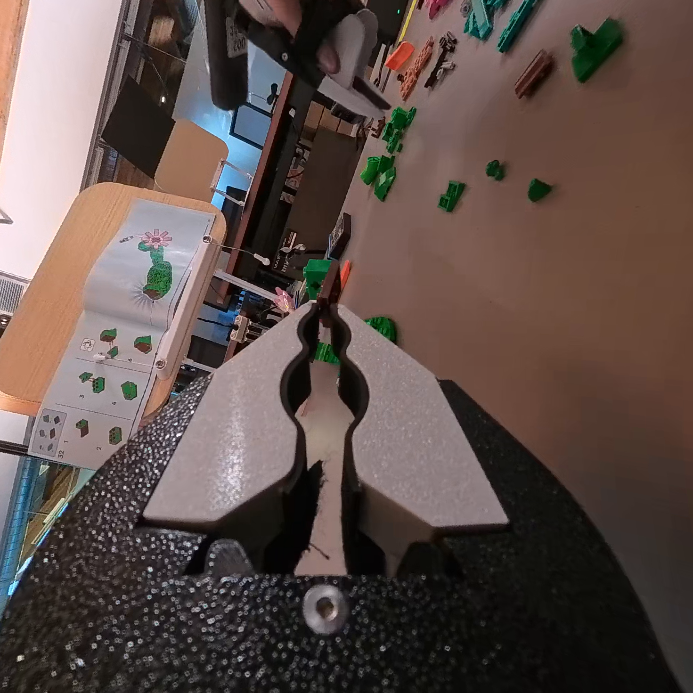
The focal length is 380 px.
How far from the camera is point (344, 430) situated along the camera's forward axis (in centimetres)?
27.7

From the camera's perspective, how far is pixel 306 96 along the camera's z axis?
1637mm

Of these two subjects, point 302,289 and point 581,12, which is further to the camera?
point 302,289

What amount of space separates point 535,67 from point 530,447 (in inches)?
6.75

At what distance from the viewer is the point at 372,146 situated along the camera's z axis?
0.488 meters

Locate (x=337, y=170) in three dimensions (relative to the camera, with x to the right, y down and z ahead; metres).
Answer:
(-0.019, -0.296, 0.639)

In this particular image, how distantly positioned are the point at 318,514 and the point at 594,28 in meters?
0.299

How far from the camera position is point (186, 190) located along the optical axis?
5.092ft

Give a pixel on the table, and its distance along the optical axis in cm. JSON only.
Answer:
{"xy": [603, 333], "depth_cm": 11.5}

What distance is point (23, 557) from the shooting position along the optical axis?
4257 mm

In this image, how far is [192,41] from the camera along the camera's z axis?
11.097 feet

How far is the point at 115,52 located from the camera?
3.163 meters

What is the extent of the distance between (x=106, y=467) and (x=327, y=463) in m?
0.231

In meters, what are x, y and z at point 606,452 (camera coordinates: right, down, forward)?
(0.067, 0.028, 0.104)

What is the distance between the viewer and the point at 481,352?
0.162 metres

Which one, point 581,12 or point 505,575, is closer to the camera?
point 505,575

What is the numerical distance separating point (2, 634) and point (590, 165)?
190mm

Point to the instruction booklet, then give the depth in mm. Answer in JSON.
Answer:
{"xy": [128, 323], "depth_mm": 489}

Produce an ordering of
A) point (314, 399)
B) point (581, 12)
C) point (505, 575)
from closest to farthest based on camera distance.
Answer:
point (505, 575) → point (581, 12) → point (314, 399)
